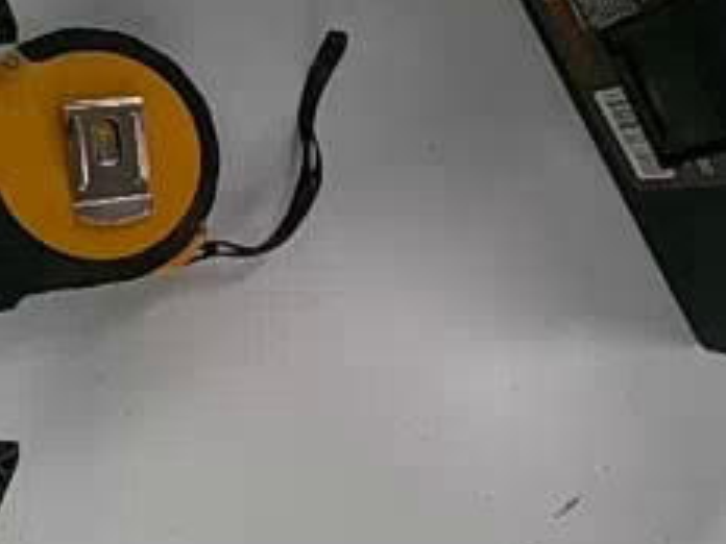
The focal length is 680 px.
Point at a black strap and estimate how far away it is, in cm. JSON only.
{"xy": [217, 248], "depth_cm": 22.3}
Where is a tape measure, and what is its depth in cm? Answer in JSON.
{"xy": [79, 145], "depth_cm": 18.4}
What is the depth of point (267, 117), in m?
0.252
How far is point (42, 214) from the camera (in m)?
0.182
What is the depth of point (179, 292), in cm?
24.0
